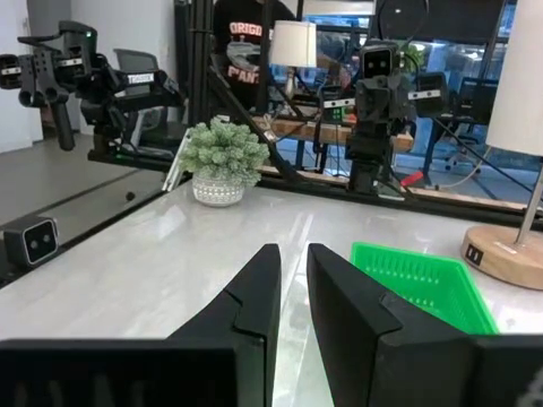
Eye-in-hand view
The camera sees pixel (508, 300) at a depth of 17.5 in.
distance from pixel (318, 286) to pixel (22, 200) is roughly 94.8 in
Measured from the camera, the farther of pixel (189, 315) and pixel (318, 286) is pixel (189, 315).
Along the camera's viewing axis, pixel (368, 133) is 27.7 in out.
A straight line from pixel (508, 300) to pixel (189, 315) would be 14.8 in long.
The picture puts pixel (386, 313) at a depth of 2.7 in.
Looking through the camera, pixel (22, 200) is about 80.6 in away.
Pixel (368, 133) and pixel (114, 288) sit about 20.4 in from each other.
